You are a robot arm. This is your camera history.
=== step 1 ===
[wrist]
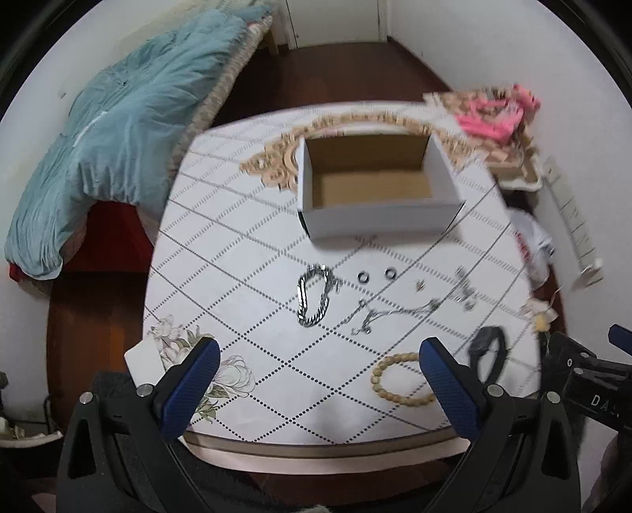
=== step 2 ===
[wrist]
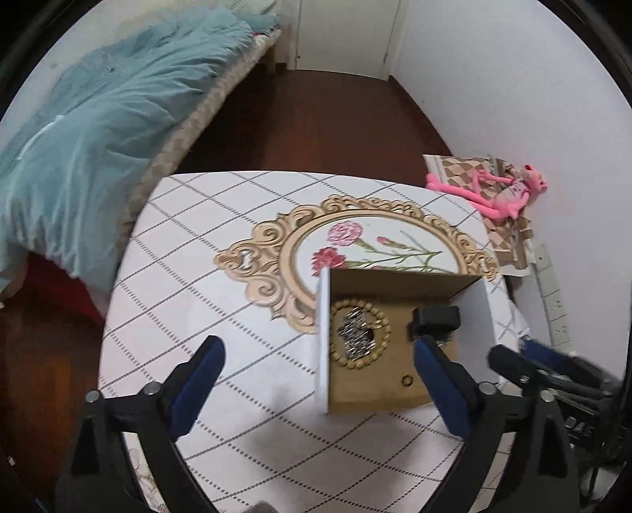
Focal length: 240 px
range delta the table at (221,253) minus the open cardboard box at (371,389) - 0.053 m.
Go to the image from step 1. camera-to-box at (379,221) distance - 0.263 m.
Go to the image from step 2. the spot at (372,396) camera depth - 0.222 m.
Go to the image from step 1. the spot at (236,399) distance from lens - 0.247 m.
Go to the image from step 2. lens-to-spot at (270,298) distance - 0.260 m.
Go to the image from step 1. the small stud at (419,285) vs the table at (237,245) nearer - The small stud.
